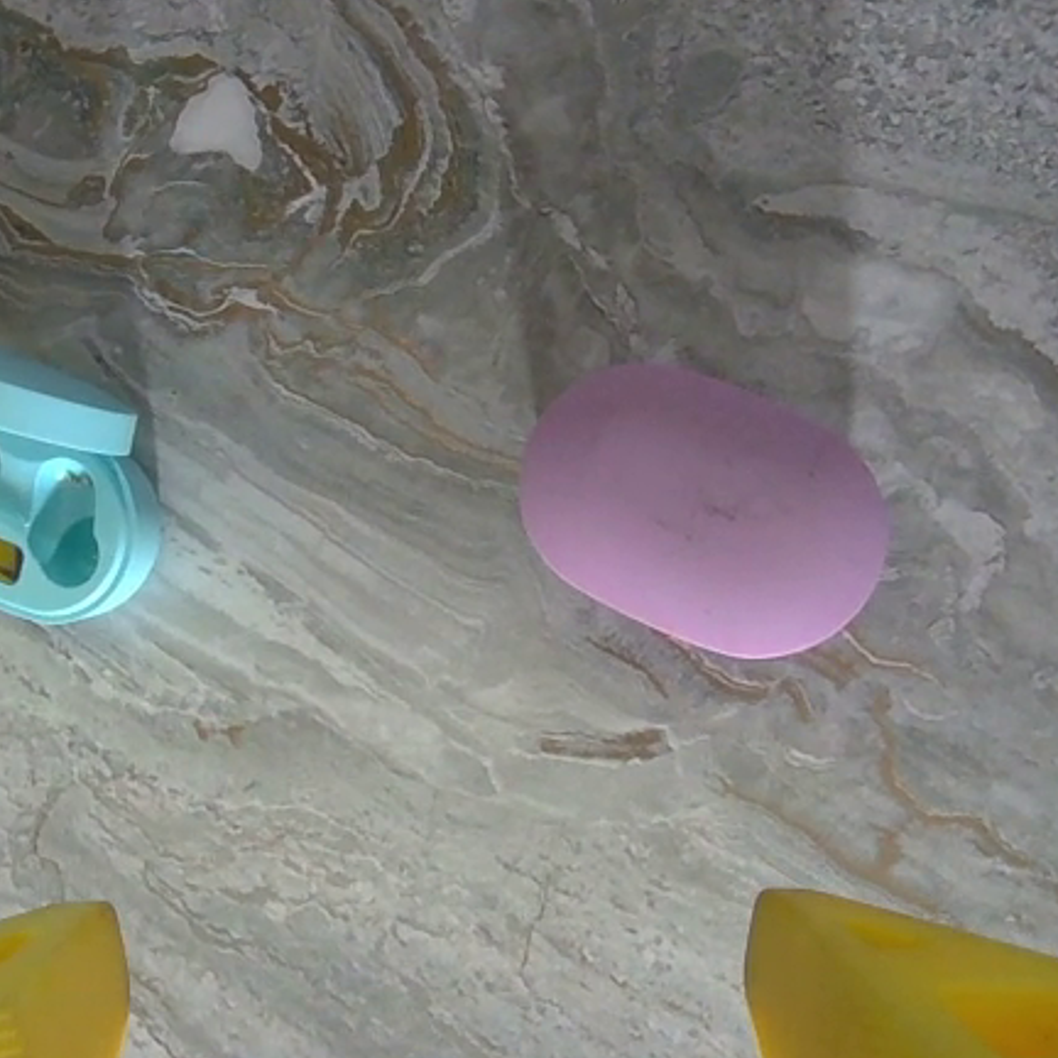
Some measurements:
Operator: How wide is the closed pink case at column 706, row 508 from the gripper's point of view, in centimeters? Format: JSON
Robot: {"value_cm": 4.1}
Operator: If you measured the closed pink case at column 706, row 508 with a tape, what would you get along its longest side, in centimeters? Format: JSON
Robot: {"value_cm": 5.8}
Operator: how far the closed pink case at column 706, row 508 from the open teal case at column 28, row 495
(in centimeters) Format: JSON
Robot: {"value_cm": 13.3}
